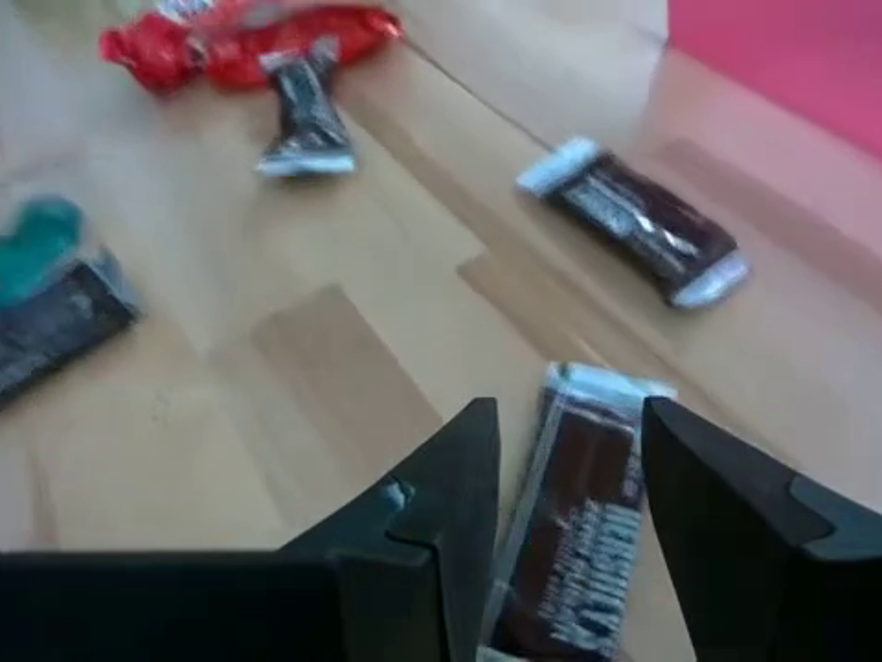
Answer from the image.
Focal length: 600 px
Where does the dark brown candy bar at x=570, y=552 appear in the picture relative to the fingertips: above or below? below
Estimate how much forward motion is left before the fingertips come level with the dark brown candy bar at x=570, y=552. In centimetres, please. 0.6cm
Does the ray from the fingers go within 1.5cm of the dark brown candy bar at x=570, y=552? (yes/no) no
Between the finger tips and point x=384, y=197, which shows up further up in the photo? point x=384, y=197
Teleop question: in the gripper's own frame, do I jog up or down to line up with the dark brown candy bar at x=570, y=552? down
